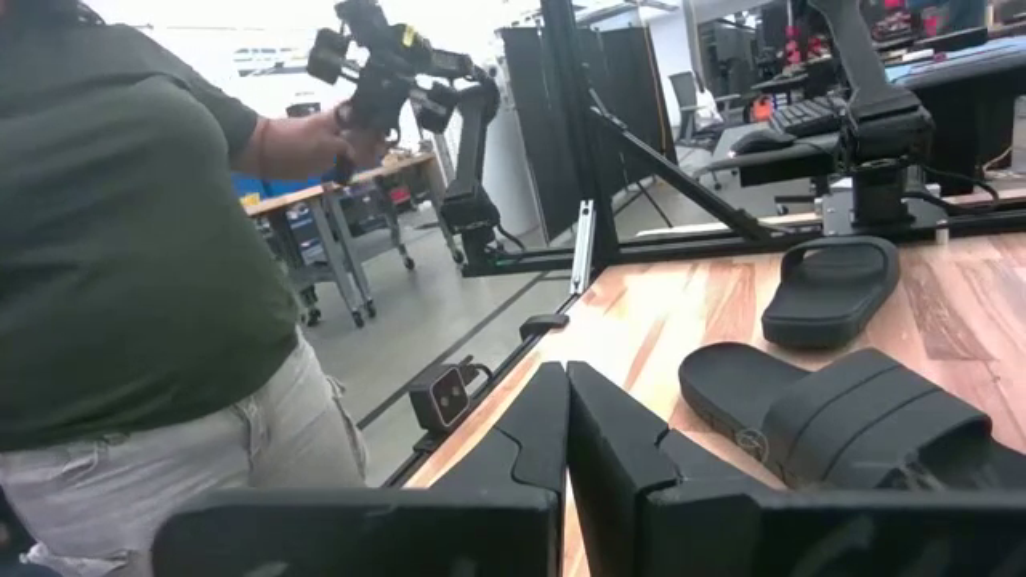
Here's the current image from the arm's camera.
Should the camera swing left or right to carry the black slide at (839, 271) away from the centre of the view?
Left.
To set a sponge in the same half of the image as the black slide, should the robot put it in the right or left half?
Right.
